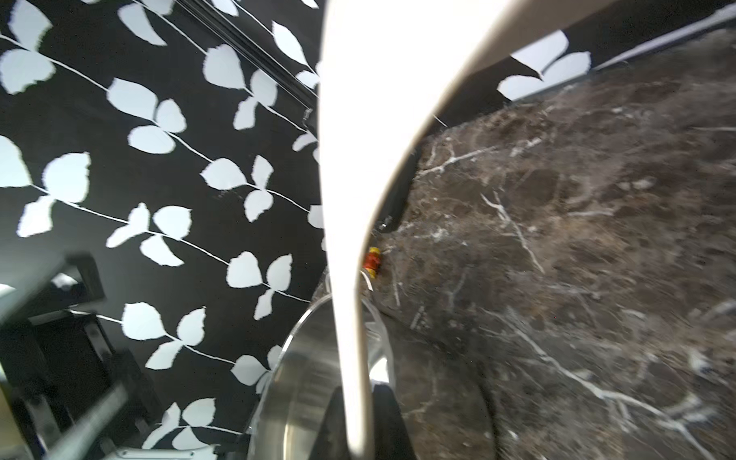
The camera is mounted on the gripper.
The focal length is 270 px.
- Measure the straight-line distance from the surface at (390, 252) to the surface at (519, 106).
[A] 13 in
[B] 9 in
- [A] 13 in
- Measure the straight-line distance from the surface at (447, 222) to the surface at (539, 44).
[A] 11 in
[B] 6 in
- [A] 11 in
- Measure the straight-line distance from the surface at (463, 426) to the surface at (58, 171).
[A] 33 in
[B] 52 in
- [A] 33 in
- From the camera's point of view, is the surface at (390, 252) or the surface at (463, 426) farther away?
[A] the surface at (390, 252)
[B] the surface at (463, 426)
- [A] the surface at (390, 252)
